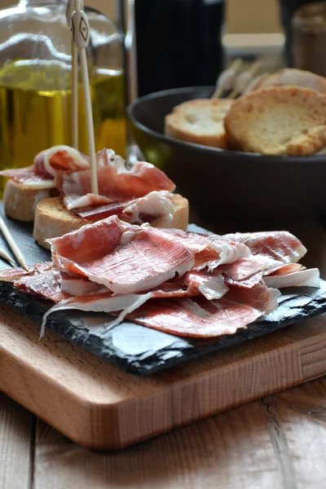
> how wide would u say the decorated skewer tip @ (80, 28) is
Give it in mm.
8 millimetres
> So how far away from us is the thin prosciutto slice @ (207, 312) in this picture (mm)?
463 millimetres
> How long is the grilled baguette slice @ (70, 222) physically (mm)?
68 millimetres
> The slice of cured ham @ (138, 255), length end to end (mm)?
77 millimetres
